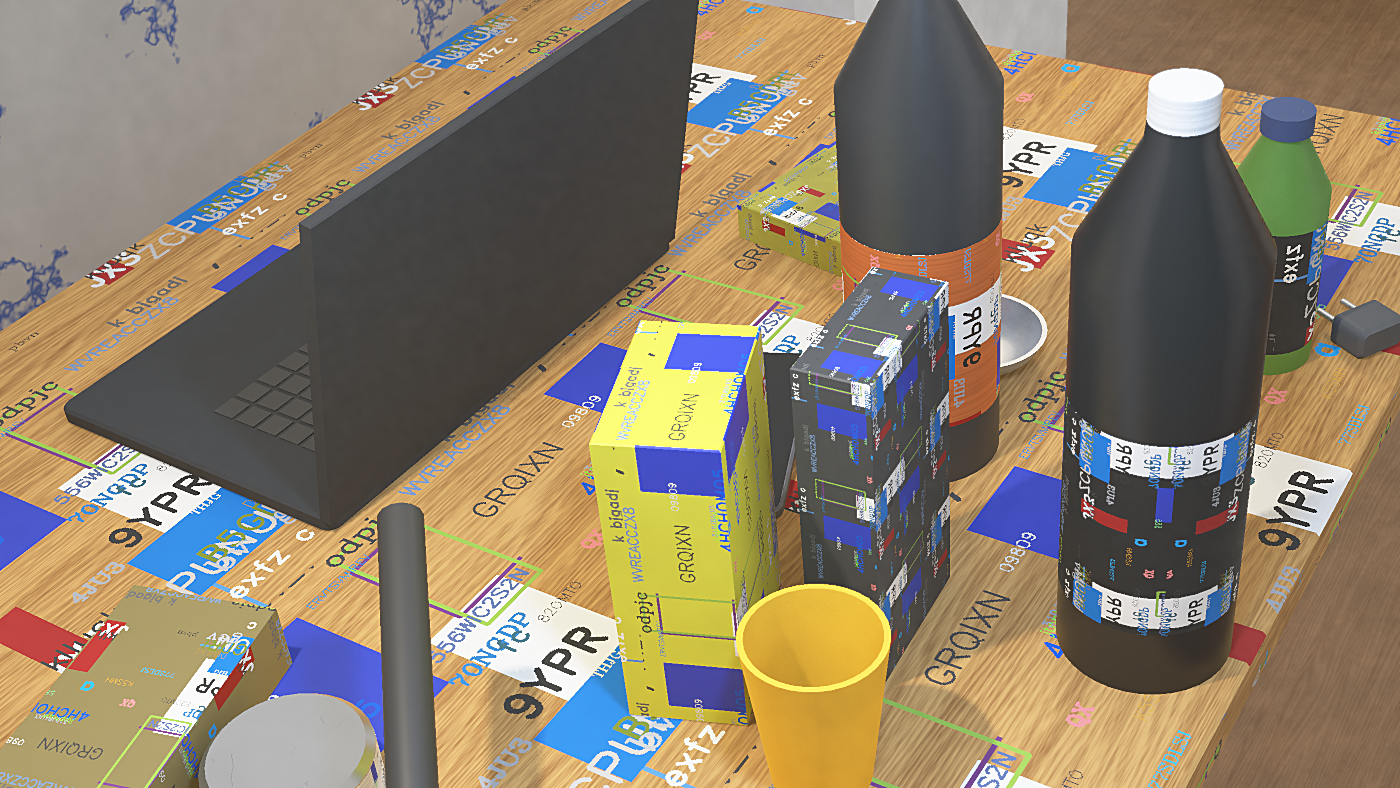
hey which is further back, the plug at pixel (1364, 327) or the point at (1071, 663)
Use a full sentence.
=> Of the plug at pixel (1364, 327) and the point at (1071, 663), the camera is farther from the plug at pixel (1364, 327).
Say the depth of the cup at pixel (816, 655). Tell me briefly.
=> The cup at pixel (816, 655) sits 878 mm from the camera.
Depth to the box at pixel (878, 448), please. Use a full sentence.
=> Along the camera's viewing axis, the box at pixel (878, 448) is 842 mm out.
